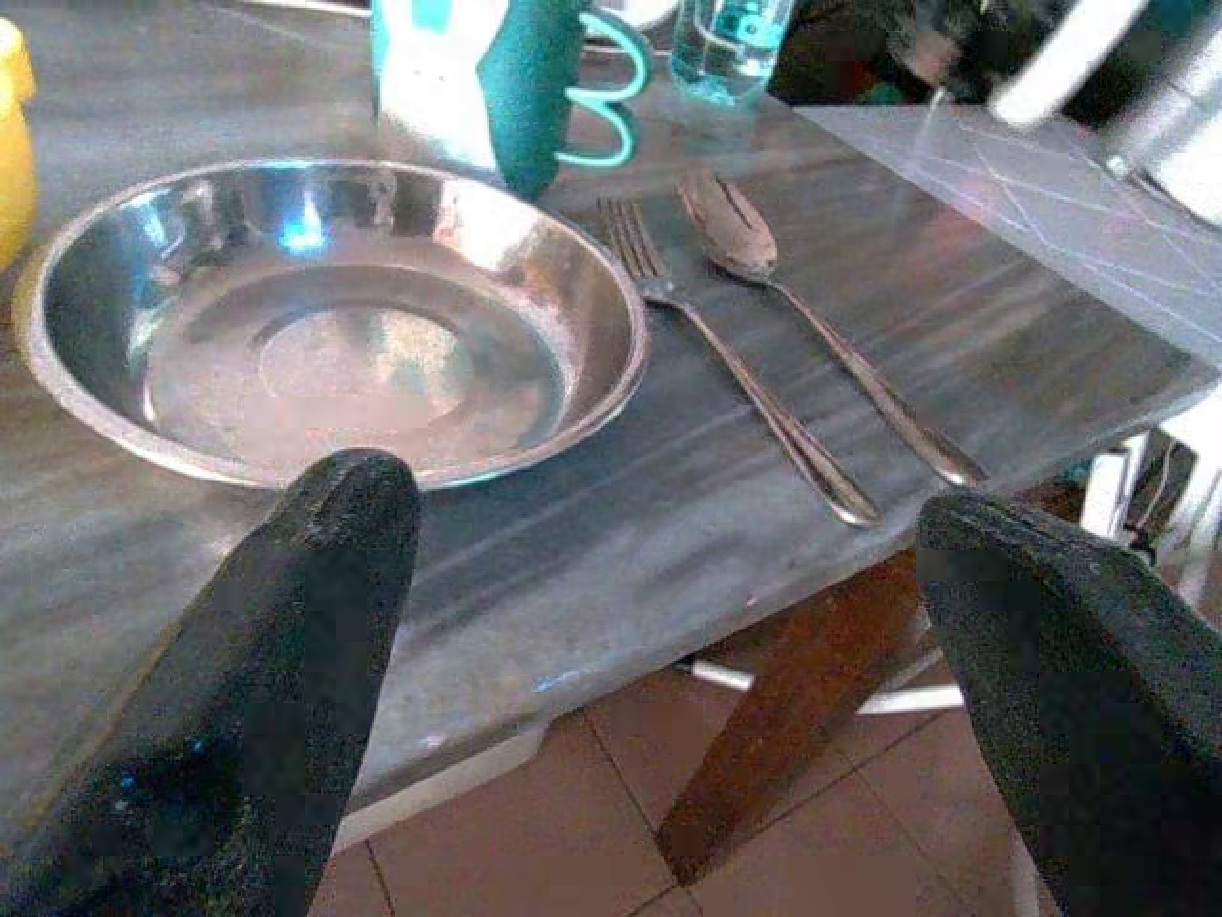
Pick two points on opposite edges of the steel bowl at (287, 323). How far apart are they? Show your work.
Physical span ≈ 15.7 cm
Opposite edges: (16, 320), (646, 327)
Span in pixels = √((646 - 16)² + (327 - 320)²) = 630 px
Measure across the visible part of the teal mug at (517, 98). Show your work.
Physical span ≈ 9.3 cm
Opposite edges: (375, 98), (631, 98)
Span in pixels = 631 - 375 = 256 px
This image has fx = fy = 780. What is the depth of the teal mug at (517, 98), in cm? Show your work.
Depth = focal length × physical span / span in pixels = 780 × 9.3 / 256 = 28.3 cm
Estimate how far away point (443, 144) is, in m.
0.278
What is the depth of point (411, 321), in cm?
24.3
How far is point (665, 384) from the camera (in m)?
0.248
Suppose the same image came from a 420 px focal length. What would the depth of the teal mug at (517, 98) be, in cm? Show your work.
Depth = focal length × physical span / span in pixels = 420 × 9.3 / 256 = 15.3 cm
